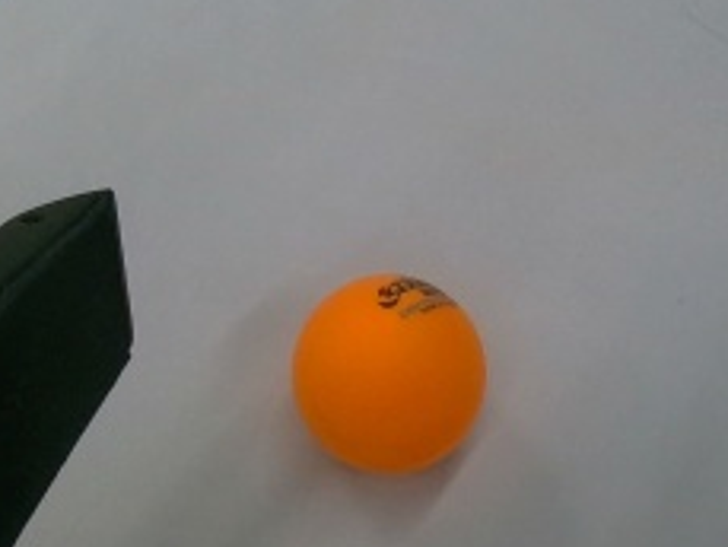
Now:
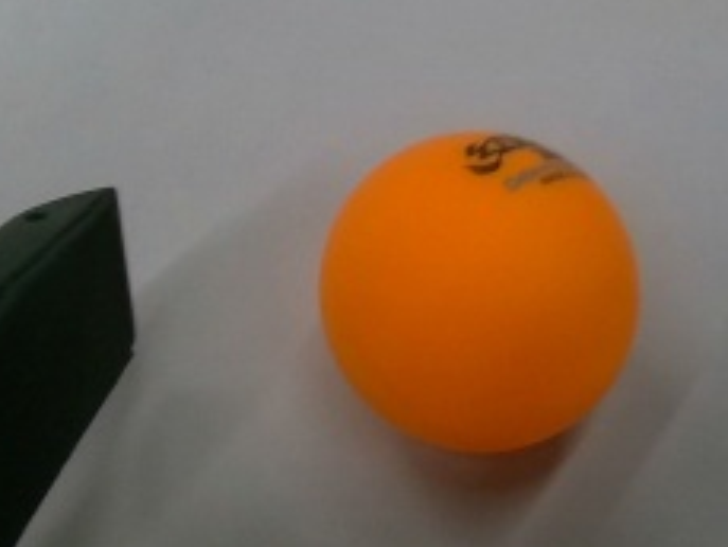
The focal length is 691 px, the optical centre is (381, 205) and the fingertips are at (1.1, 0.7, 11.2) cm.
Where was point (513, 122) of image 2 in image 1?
[415, 261]
